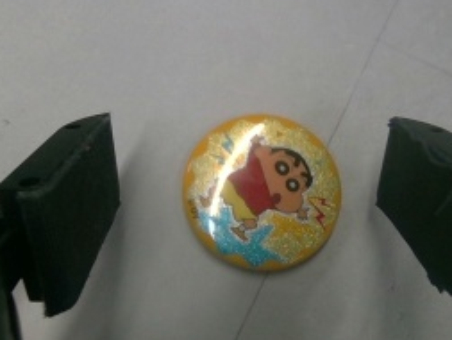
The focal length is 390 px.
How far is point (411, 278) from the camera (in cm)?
10.7
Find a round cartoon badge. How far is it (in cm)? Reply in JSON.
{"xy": [261, 176], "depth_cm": 10.6}
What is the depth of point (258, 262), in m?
0.101
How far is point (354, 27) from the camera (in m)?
0.129
